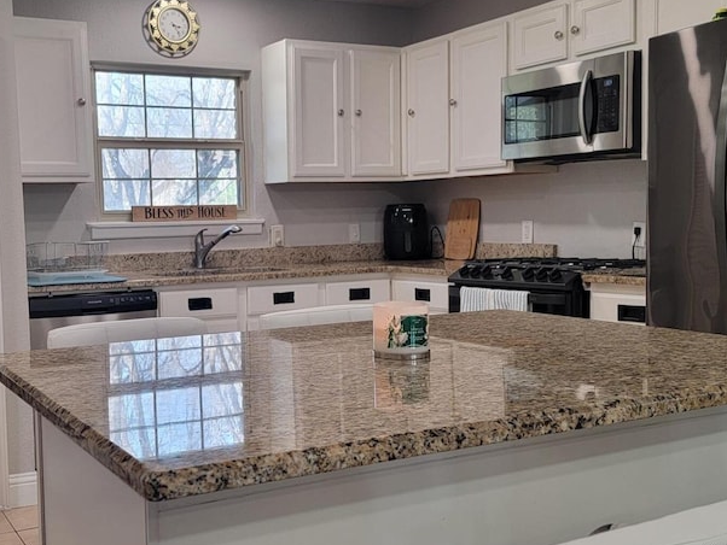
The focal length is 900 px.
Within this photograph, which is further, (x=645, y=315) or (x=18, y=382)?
(x=645, y=315)

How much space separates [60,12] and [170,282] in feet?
5.18

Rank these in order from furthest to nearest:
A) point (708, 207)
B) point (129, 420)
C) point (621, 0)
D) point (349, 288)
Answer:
point (349, 288), point (621, 0), point (708, 207), point (129, 420)

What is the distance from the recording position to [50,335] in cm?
219

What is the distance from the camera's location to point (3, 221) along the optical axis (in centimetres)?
358

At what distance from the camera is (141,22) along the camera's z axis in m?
4.90

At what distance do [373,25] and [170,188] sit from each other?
5.48 feet

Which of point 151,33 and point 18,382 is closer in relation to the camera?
point 18,382

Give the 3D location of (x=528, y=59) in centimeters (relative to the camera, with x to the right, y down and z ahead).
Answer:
(79, -103, 434)

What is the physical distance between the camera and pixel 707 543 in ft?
2.83

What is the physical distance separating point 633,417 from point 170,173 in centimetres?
414

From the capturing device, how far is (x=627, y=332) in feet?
6.88

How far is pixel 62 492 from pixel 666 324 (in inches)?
90.3

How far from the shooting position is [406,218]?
5.44 m

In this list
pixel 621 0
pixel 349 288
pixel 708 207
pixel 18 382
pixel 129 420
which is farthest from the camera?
pixel 349 288

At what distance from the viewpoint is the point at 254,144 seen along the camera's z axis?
526 centimetres

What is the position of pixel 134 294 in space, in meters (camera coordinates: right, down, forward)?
(-1.06, 0.10, 4.17)

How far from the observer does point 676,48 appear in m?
3.19

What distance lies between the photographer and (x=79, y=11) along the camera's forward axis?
15.5ft

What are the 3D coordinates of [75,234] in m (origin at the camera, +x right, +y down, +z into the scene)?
(-1.51, -0.20, 4.73)

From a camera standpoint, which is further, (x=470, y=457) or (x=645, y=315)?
(x=645, y=315)

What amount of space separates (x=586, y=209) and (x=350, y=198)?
1619 mm

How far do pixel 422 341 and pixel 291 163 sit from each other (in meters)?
3.38
